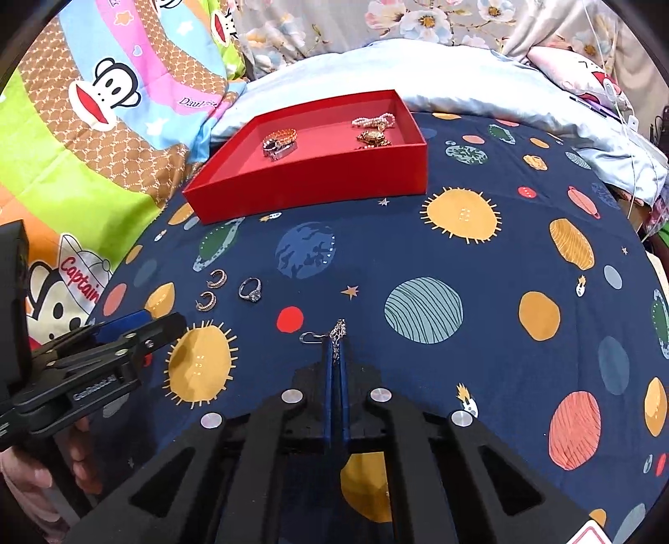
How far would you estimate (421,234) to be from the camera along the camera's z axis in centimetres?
18.6

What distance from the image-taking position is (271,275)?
19.4 centimetres

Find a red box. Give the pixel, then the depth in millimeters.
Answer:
(318, 184), 213 millimeters

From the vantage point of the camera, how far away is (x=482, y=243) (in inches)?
6.66

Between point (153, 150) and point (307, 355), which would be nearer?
point (307, 355)

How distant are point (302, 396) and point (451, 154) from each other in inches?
11.26

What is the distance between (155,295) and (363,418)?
239 millimetres

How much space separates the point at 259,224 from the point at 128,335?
155mm

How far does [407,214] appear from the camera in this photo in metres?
0.201

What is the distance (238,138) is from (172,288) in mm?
242

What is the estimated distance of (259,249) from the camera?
215 millimetres

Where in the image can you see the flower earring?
(338, 333)

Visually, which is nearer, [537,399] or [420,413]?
[420,413]

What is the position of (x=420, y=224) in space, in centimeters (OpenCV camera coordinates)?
(6.6, -4.5, 19.2)

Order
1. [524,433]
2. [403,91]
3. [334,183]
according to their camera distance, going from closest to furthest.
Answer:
[524,433] < [334,183] < [403,91]

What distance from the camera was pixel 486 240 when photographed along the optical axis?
170 mm

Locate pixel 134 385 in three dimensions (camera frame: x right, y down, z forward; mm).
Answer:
(-98, 50, 91)

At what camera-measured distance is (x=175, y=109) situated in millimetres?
427

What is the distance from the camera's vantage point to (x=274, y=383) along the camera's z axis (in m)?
0.143
